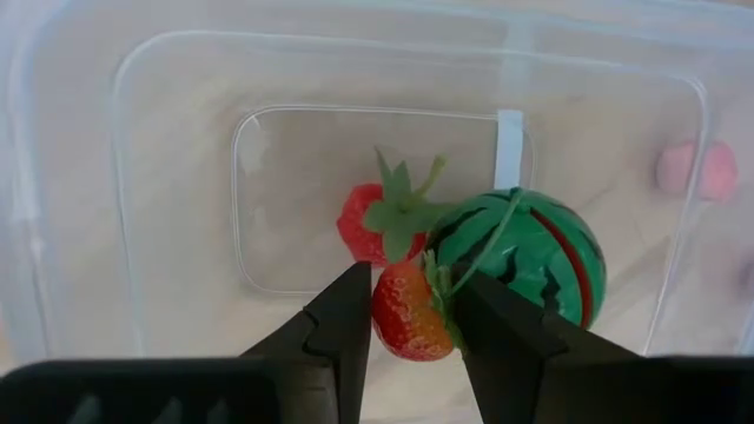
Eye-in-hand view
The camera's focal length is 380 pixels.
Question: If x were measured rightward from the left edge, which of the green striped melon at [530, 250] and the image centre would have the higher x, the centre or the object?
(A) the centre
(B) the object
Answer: (B)

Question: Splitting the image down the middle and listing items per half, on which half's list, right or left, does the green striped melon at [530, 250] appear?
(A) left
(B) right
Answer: (B)

